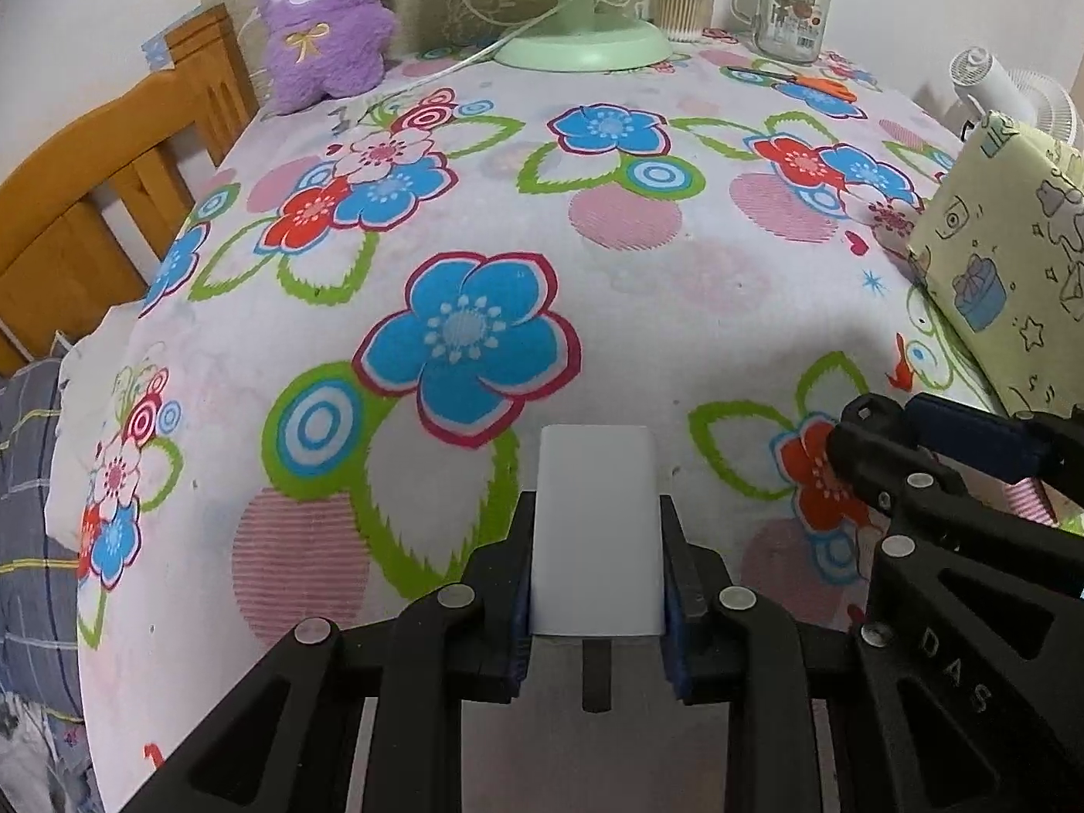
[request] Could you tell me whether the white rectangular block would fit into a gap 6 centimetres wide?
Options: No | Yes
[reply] Yes
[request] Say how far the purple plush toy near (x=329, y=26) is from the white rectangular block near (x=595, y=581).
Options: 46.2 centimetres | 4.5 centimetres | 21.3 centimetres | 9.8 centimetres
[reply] 46.2 centimetres
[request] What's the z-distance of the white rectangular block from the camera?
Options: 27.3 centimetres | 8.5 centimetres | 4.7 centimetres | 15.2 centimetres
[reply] 8.5 centimetres
